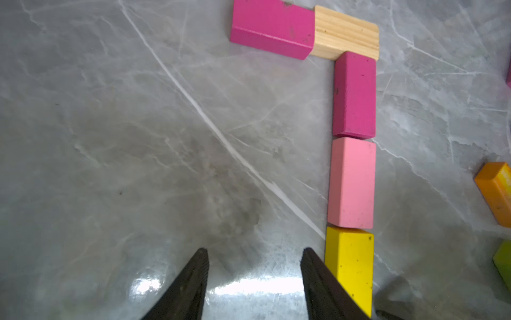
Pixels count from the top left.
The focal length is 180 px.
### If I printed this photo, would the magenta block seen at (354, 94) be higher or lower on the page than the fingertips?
In the photo, the magenta block seen at (354, 94) appears higher than the fingertips.

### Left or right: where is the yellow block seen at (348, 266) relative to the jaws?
That's right.

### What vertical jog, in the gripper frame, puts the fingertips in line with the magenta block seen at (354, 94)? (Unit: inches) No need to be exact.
The gripper should go 3 in up.

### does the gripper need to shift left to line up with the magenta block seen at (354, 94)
No.

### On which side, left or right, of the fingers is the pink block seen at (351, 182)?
Looks like right.

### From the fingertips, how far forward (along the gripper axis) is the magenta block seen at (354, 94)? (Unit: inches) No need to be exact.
Close to 3 in.

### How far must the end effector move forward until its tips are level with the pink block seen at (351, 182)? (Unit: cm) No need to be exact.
5 cm ahead.

